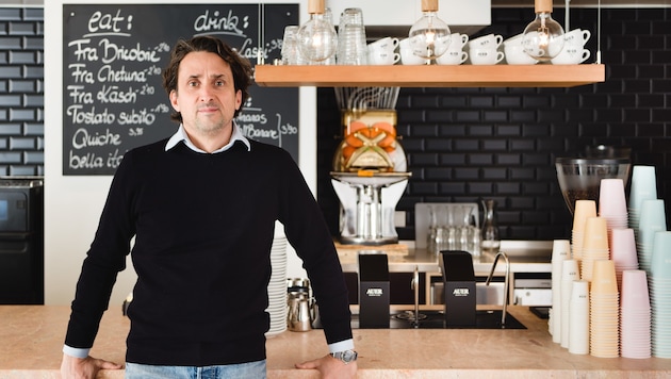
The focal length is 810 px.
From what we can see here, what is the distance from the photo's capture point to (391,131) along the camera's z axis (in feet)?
16.3

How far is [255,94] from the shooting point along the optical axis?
4.51 metres

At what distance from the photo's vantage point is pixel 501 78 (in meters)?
2.67

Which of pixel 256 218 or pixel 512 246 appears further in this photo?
pixel 512 246

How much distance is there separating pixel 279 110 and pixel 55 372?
247 cm

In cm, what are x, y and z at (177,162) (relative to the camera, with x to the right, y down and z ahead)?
(-42, -7, 216)

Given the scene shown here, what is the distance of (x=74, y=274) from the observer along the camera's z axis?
4523 millimetres

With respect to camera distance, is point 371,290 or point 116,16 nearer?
point 371,290

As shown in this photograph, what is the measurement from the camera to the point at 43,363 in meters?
2.31

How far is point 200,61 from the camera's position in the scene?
2.22m

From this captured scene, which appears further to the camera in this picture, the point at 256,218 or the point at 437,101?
the point at 437,101

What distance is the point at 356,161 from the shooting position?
188 inches

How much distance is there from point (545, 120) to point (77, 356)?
150 inches

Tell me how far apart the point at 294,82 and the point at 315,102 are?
5.86 ft

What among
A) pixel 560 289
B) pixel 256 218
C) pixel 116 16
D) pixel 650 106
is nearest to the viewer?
pixel 256 218

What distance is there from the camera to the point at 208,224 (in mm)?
2102

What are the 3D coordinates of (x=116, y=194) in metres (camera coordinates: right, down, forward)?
(-0.58, 0.01, 2.15)

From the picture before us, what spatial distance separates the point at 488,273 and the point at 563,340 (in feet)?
6.57

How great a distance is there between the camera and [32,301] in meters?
4.83

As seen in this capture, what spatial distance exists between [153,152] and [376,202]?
8.96ft

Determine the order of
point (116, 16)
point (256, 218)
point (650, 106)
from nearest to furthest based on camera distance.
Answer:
1. point (256, 218)
2. point (116, 16)
3. point (650, 106)

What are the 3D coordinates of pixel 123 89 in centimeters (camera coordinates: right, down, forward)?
(-118, -55, 448)

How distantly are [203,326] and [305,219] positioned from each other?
0.41 meters
